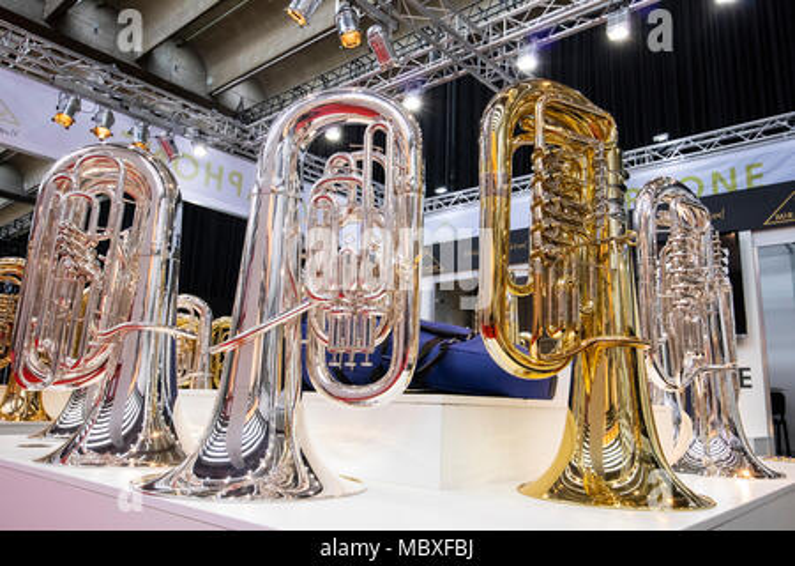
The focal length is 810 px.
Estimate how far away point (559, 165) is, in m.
1.91
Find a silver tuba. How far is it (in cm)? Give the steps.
Pixel: (324, 283)
Edges: (246, 496), (380, 96)
Apparent size = √((380 − 246)² + (496 − 96)²) = 422 px
Actual size ≈ 95.0 cm
Depth = focal length × actual size ÷ apparent size = 810 × 95.0 ÷ 422 = 182.3 cm
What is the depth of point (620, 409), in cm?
176.5
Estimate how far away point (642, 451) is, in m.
1.73
